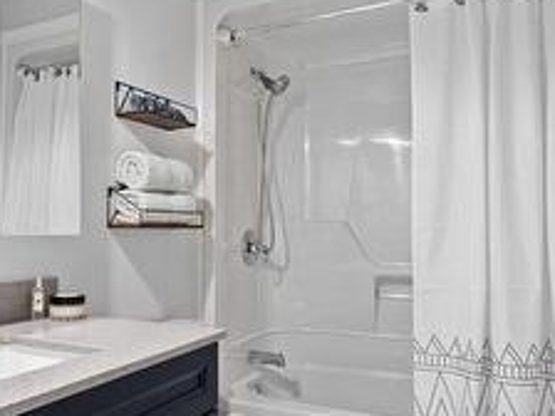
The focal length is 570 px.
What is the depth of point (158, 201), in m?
1.904
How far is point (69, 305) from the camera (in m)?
1.651
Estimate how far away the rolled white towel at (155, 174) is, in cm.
188.8
